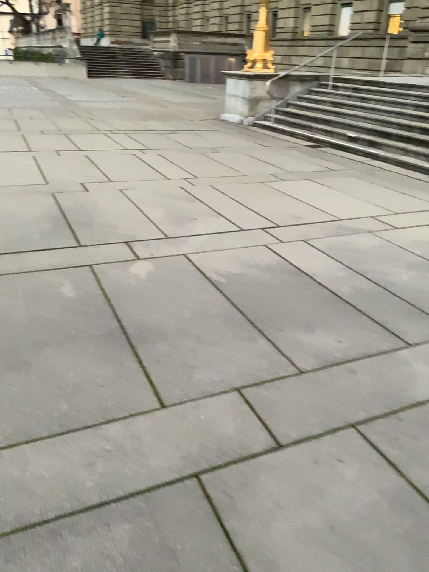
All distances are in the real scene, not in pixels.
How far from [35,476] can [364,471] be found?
1.23 m

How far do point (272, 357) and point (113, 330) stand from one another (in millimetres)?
904

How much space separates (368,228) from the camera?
462 centimetres

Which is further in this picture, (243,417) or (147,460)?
(243,417)

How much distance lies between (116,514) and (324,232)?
3359 millimetres

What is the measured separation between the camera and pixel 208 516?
1.62 m

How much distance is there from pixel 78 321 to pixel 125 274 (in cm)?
70

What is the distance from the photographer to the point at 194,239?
4090mm

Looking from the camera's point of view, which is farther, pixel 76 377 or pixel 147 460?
pixel 76 377

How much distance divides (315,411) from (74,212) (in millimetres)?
3257

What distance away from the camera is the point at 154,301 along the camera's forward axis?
9.94 ft

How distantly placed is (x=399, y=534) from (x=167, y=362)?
4.20 feet

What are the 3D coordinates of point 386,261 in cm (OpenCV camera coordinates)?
(140, -15, 384)

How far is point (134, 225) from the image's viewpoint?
170 inches

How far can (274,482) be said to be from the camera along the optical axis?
1759 millimetres

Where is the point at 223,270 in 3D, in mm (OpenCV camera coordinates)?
(73, -70, 3529)

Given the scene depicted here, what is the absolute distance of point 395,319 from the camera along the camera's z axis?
2.96m

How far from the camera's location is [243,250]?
12.8ft

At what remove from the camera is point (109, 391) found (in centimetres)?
220

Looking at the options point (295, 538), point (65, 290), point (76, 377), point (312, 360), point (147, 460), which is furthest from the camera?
point (65, 290)

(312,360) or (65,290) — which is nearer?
(312,360)

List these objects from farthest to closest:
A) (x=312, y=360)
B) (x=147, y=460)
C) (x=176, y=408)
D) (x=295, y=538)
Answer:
(x=312, y=360)
(x=176, y=408)
(x=147, y=460)
(x=295, y=538)

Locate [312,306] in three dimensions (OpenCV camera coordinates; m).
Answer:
(0.64, 0.17, 3.07)
